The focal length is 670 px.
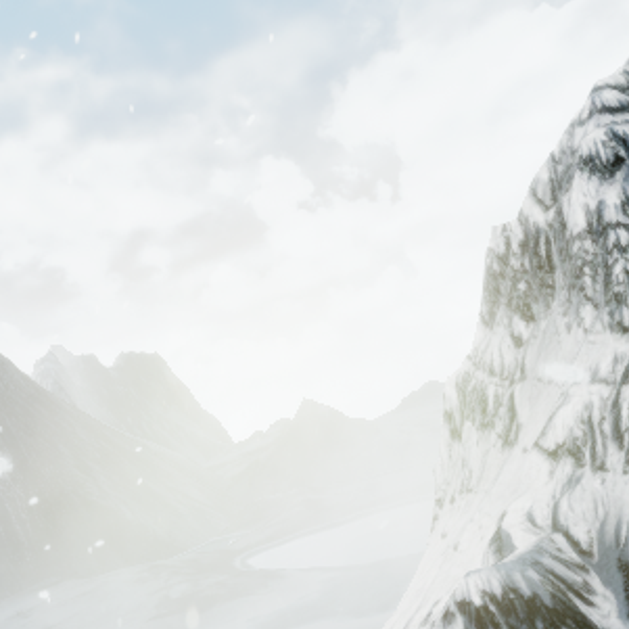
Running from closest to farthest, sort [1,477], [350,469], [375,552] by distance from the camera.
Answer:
[375,552]
[1,477]
[350,469]

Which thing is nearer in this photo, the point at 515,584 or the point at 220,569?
the point at 515,584

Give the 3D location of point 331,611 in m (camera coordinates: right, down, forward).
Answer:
(0.22, 4.26, 9.31)

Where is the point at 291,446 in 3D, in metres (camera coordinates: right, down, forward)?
(-1.17, 6.41, 31.55)

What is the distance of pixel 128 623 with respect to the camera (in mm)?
10836

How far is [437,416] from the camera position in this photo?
33.6 m

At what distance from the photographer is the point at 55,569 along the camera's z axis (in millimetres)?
18844

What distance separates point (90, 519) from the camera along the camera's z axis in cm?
2065

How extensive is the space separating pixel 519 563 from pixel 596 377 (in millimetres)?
1374

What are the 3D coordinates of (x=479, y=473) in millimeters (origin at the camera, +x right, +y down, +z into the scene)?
(1086, 1075, 4455)

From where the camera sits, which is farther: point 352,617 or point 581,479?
point 352,617

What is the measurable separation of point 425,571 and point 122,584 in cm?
1212

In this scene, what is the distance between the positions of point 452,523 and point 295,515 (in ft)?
49.8

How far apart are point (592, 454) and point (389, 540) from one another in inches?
450

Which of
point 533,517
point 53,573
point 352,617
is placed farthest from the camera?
point 53,573

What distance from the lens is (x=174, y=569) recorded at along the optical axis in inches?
574

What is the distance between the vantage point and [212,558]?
1602 cm

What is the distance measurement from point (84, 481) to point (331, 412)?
1344cm

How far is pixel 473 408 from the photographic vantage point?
485cm

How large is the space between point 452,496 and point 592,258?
1.89 m

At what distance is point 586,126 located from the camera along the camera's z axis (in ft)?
17.0

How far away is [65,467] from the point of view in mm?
22354

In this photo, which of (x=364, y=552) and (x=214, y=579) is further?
(x=364, y=552)
